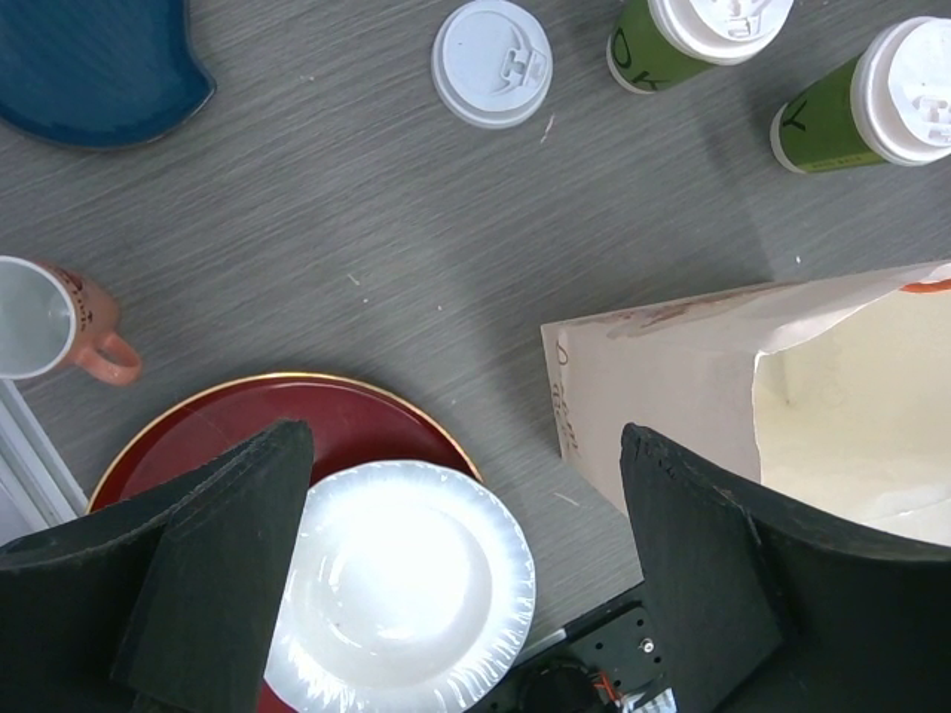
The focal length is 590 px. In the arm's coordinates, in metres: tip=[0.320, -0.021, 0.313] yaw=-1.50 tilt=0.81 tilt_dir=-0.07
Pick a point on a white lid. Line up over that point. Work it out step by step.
White lid: at (491, 51)
Where the gripper would land: (412, 352)
Offset right in the image ~ 0.057 m
Offset up in the image ~ 0.216 m
Image right, in the arm's axes = (cos(yaw), sin(yaw)) = (cos(-1.50), sin(-1.50)) = (0.071, -0.997)
Image up, in the arm's axes = (-sin(yaw), cos(yaw)) = (0.997, 0.071)
Move = offset right * image right + offset up * image up = 0.057 * (0.071, -0.997) + 0.216 * (0.997, 0.071) = (0.219, -0.041) m
New position = tip + move = (0.320, -0.021) + (0.219, -0.041) = (0.539, -0.062) m
Distance to move = sqrt(0.219**2 + (-0.041)**2) = 0.223 m
Lined up before moving (within 0.02 m)? 0.223 >= 0.02, so no
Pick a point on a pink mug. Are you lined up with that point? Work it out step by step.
Pink mug: at (57, 315)
Where the gripper would land: (412, 352)
Offset right in the image ~ -0.240 m
Offset up in the image ~ 0.028 m
Image right, in the arm's axes = (cos(yaw), sin(yaw)) = (cos(-1.50), sin(-1.50)) = (0.071, -0.997)
Image up, in the arm's axes = (-sin(yaw), cos(yaw)) = (0.997, 0.071)
Move = offset right * image right + offset up * image up = -0.240 * (0.071, -0.997) + 0.028 * (0.997, 0.071) = (0.011, 0.241) m
New position = tip + move = (0.320, -0.021) + (0.011, 0.241) = (0.331, 0.220) m
Distance to move = sqrt(0.011**2 + 0.241**2) = 0.241 m
Lined up (within 0.02 m)? 0.241 >= 0.02, so no
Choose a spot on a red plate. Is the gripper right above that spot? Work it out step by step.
Red plate: at (361, 424)
Where the gripper would land: (412, 352)
Offset right in the image ~ -0.038 m
Offset up in the image ~ -0.052 m
Image right, in the arm's axes = (cos(yaw), sin(yaw)) = (cos(-1.50), sin(-1.50)) = (0.071, -0.997)
Image up, in the arm's axes = (-sin(yaw), cos(yaw)) = (0.997, 0.071)
Move = offset right * image right + offset up * image up = -0.038 * (0.071, -0.997) + (-0.052) * (0.997, 0.071) = (-0.055, 0.034) m
New position = tip + move = (0.320, -0.021) + (-0.055, 0.034) = (0.265, 0.013) m
Distance to move = sqrt((-0.055)**2 + 0.034**2) = 0.065 m
Lined up (within 0.02 m)? 0.065 >= 0.02, so no
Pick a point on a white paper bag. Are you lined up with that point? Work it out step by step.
White paper bag: at (810, 386)
Where the gripper would land: (412, 352)
Offset right in the image ~ 0.323 m
Offset up in the image ~ -0.031 m
Image right, in the arm's axes = (cos(yaw), sin(yaw)) = (cos(-1.50), sin(-1.50)) = (0.071, -0.997)
Image up, in the arm's axes = (-sin(yaw), cos(yaw)) = (0.997, 0.071)
Move = offset right * image right + offset up * image up = 0.323 * (0.071, -0.997) + (-0.031) * (0.997, 0.071) = (-0.008, -0.324) m
New position = tip + move = (0.320, -0.021) + (-0.008, -0.324) = (0.312, -0.345) m
Distance to move = sqrt((-0.008)**2 + (-0.324)**2) = 0.324 m
Lined up (within 0.02 m)? 0.324 >= 0.02, so no
